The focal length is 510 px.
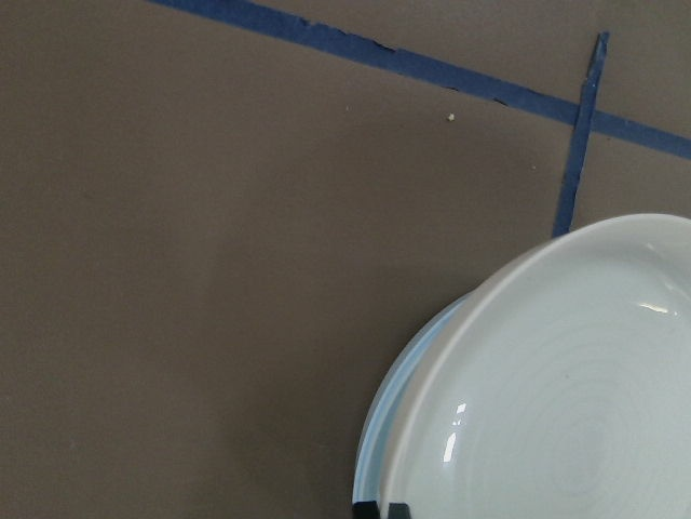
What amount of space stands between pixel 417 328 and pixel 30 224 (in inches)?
5.80

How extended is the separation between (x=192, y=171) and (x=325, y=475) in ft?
0.432

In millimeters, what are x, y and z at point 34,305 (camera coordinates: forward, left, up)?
(168, 103, -12)

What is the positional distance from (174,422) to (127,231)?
0.234ft

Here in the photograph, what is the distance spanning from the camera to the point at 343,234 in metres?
0.199

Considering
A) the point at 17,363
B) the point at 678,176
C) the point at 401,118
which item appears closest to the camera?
the point at 17,363

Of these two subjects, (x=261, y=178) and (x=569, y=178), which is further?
(x=569, y=178)

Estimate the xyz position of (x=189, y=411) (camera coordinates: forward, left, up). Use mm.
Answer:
(189, 58, -53)

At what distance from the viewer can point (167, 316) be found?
18.2cm

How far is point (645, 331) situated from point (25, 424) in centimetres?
22.4

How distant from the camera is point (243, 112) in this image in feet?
0.597

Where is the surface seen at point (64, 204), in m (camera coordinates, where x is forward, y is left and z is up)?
(0.167, 0.093, 0.021)

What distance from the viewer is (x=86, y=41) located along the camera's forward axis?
0.538 feet

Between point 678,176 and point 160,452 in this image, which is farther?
point 678,176

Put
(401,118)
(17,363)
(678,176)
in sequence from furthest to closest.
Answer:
1. (678,176)
2. (401,118)
3. (17,363)

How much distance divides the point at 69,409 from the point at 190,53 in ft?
0.425

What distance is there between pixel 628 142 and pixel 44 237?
0.248 metres

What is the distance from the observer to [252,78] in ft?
0.596

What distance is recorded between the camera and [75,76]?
0.164 meters

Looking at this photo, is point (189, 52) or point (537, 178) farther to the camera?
point (537, 178)

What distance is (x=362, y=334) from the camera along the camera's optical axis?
20.7cm

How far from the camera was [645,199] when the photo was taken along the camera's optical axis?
0.806ft

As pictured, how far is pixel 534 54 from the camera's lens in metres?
0.217
